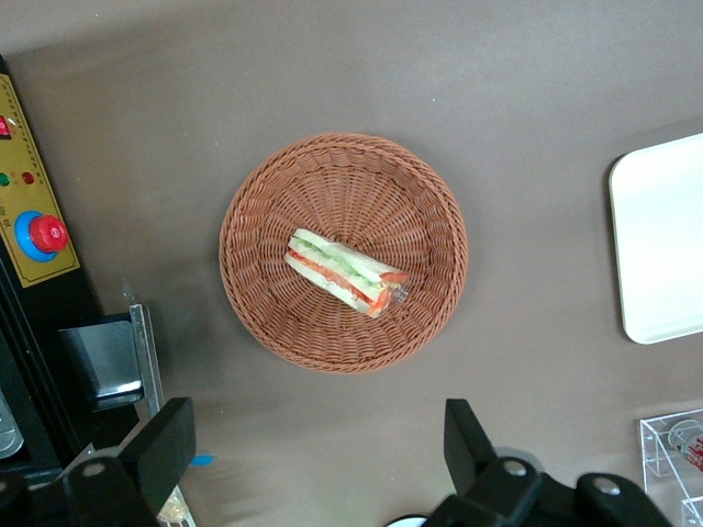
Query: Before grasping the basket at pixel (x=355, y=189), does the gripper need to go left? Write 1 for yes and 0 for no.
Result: 0
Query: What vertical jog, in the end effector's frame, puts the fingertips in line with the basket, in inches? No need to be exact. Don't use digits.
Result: up by three inches
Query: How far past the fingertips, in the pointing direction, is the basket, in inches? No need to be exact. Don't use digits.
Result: fifteen inches
